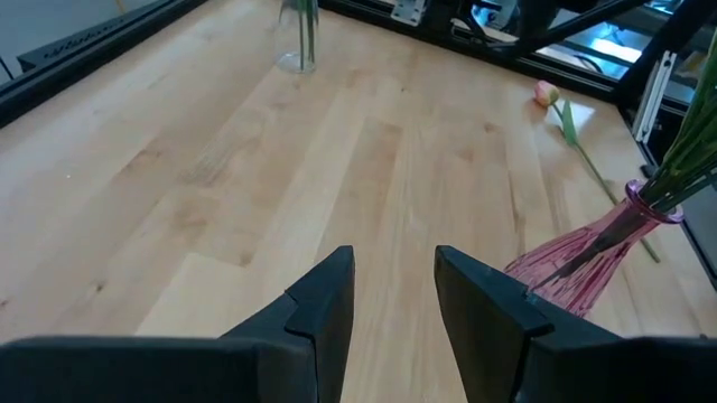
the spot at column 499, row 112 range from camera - 55.0 centimeters
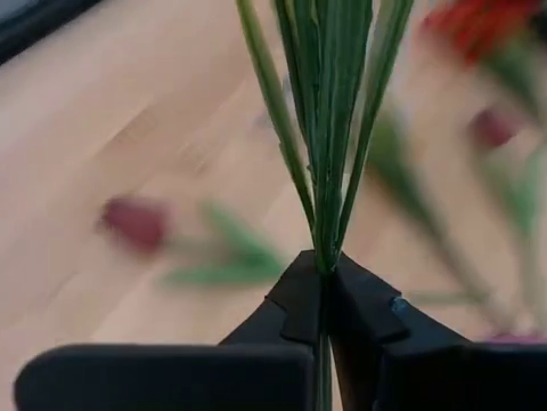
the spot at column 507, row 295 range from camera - 33.6 centimeters
